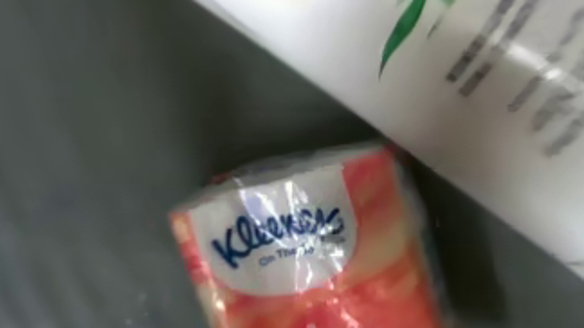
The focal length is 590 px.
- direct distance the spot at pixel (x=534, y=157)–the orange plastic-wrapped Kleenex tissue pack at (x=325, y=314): 55 mm
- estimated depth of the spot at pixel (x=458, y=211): 144 mm
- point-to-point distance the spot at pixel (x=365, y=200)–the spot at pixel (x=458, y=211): 35 mm
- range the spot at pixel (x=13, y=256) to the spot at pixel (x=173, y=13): 88 mm
